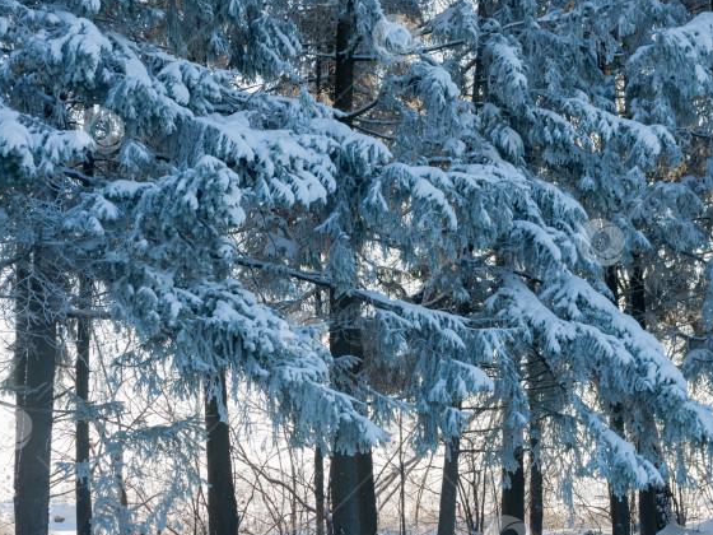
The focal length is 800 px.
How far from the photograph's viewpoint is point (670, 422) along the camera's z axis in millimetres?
9559

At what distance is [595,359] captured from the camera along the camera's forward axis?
9447 mm

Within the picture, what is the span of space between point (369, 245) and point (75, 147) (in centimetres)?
448

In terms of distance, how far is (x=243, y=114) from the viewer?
27.3ft

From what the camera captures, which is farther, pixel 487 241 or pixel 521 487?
pixel 521 487

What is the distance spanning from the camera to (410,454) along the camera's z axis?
62.3 feet

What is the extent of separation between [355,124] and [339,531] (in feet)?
16.5

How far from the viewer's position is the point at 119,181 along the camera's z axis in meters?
7.51

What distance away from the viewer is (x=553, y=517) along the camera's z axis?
823 inches

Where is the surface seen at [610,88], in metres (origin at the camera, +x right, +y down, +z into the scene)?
(4.08, -2.87, 12.72)

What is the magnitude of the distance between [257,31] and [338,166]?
246 cm

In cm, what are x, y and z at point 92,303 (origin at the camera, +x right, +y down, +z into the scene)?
(-275, 38, 842)

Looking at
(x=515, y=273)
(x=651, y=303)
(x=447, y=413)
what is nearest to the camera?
(x=447, y=413)

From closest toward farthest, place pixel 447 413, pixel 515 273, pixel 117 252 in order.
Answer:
pixel 117 252 < pixel 447 413 < pixel 515 273

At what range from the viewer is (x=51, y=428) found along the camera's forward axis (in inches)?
362

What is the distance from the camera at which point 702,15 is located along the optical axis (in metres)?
11.6

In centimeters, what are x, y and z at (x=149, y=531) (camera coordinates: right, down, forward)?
(-213, 272, 835)

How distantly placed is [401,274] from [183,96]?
231 inches

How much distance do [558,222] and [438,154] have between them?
175 cm

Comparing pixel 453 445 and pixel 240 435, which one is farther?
pixel 240 435

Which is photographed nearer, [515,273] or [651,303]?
[515,273]

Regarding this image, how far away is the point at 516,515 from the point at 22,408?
32.5ft

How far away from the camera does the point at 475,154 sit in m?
9.81
